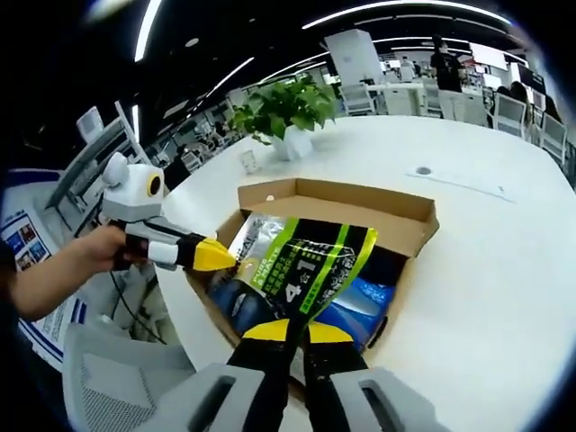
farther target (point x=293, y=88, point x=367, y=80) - Point x=367, y=80
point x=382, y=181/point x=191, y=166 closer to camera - Point x=382, y=181
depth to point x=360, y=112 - 103 inches
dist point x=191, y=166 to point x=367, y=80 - 201 inches
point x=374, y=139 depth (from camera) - 23 inches
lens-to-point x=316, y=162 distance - 23 inches
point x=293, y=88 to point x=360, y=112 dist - 112 inches
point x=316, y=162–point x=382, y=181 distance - 10 inches
